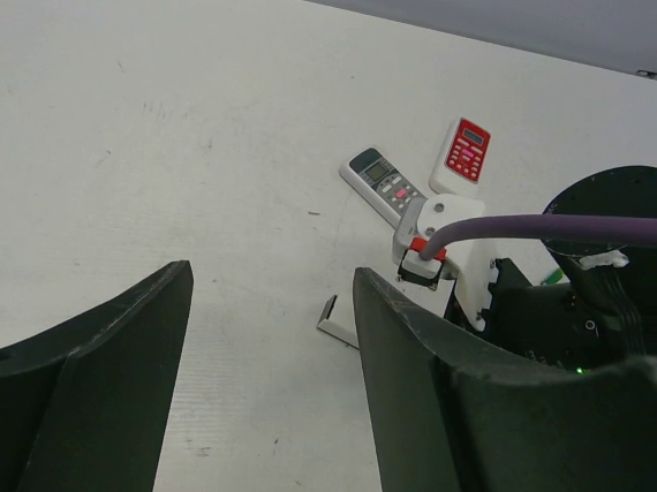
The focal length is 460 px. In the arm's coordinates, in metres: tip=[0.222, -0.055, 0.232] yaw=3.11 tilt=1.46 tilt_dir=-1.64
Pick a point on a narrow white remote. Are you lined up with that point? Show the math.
Narrow white remote: at (369, 172)
Spot straight below the gripper: (194, 403)
Error right in the picture ~ 0.150 m
Error up in the picture ~ 0.233 m
Picture right, in the arm's axes = (cos(yaw), sin(yaw)) = (cos(3.11), sin(3.11)) = (-1.000, 0.032)
Picture up, in the arm's axes = (-sin(yaw), cos(yaw)) = (-0.032, -1.000)
Move = error right * picture right + error up * picture up = 0.150 * (-1.000, 0.032) + 0.233 * (-0.032, -1.000) = (-0.157, -0.228) m
Goal = tip + move = (0.222, -0.055) + (-0.157, -0.228) = (0.065, -0.283) m
Length of the move = sqrt((-0.157)**2 + (-0.228)**2) = 0.277 m
Lined up (within 0.02 m)? 0.277 >= 0.02, so no
